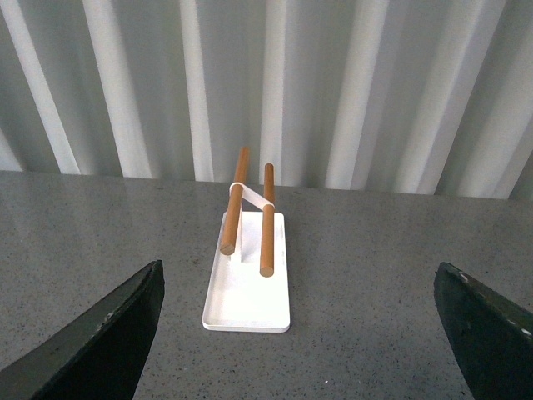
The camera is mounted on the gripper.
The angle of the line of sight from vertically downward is 61°.
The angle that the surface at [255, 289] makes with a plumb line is 89°.
